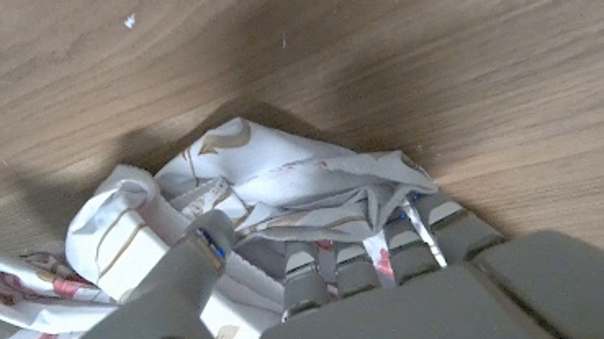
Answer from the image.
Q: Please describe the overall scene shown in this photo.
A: A grey robotic hand with several fingers reaches in from the bottom of the picture towards a crumpled white fabric with brown and red markings. The fabric lies on a brown wood-grain surface. A few small pale specks are visible on the otherwise bare part of the surface.
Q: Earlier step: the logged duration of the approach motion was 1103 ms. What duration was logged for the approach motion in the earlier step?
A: The logged duration of the approach motion was 1103 ms.
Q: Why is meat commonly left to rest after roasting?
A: Resting allows the juices to redistribute, so that less liquid is lost when the meat is carved.
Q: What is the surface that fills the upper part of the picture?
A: It is a brown surface with a wood-grain appearance.
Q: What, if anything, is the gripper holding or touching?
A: The gripper is touching a crumpled white cloth with a printed pattern.
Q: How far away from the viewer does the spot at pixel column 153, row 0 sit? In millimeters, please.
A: About 117 mm
